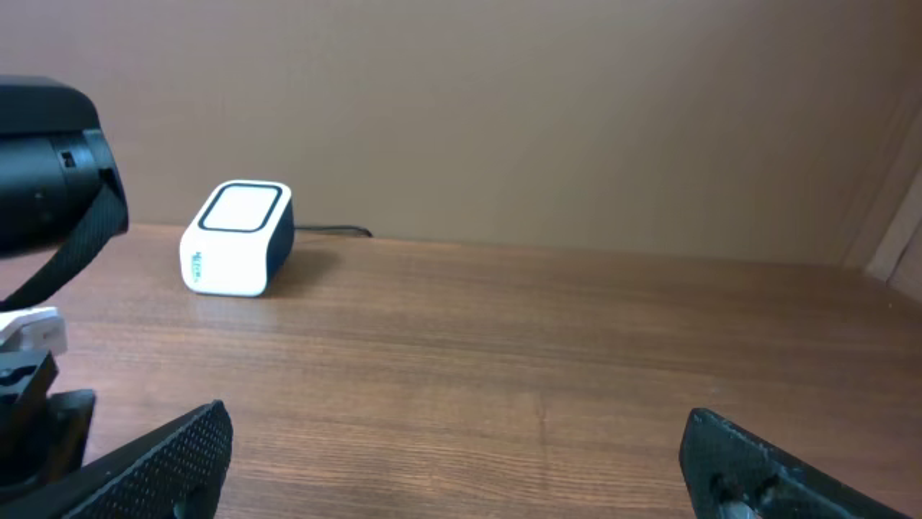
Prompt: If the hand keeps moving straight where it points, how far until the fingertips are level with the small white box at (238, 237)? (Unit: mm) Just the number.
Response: 364

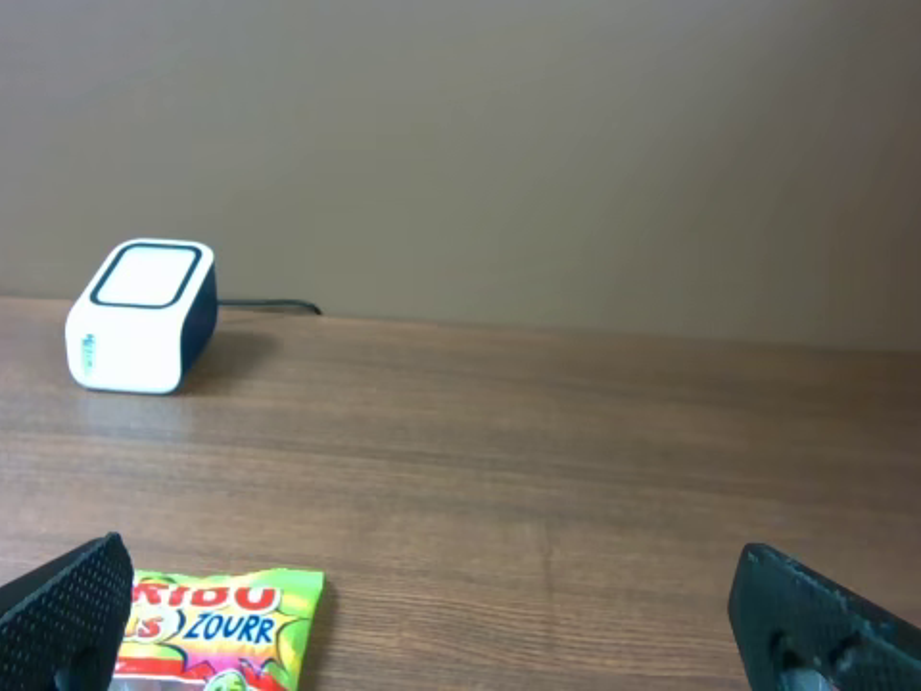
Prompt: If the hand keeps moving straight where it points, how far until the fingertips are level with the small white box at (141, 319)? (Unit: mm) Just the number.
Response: 360

